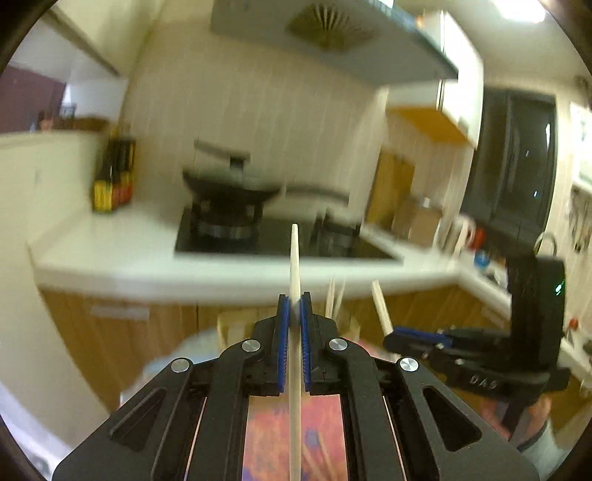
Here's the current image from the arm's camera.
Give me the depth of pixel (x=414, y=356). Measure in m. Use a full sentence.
The distance from the camera to pixel (x=414, y=356) comes out to 0.143 meters.
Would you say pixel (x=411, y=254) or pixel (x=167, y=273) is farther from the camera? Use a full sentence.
Of pixel (x=411, y=254) and pixel (x=167, y=273), the one farther from the camera is pixel (x=411, y=254).
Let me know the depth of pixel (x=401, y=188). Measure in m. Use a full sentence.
The z-distance from the camera to pixel (x=401, y=188) is 1.252 meters.
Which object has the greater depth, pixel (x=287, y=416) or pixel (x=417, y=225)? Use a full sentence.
Checking pixel (x=287, y=416) against pixel (x=417, y=225), the farther from the camera turns out to be pixel (x=417, y=225).
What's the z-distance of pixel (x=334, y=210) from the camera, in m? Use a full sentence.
Pixel (x=334, y=210) is at a depth of 1.171 meters.
